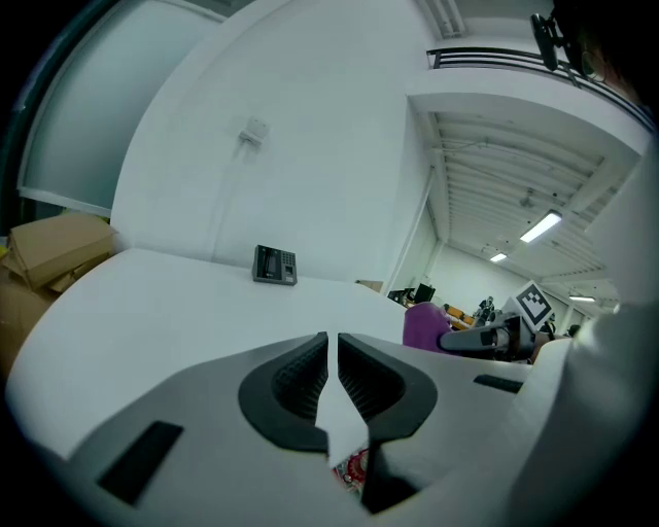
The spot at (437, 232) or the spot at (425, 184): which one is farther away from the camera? The spot at (437, 232)
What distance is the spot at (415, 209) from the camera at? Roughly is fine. 183 cm
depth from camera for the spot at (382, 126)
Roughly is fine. 85 cm
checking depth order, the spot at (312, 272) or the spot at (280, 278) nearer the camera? The spot at (280, 278)
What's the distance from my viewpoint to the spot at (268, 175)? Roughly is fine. 55 cm
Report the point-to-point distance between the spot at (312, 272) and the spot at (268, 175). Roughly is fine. 57 cm
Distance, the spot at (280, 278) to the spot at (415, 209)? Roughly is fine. 198 cm
